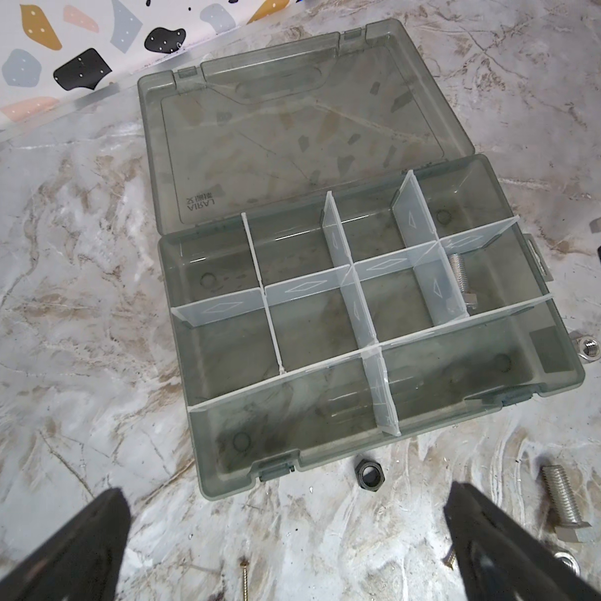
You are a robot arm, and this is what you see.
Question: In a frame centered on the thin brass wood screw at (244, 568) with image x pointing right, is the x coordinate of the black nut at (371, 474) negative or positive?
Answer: positive

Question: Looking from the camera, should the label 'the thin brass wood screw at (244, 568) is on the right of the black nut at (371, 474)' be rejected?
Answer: yes

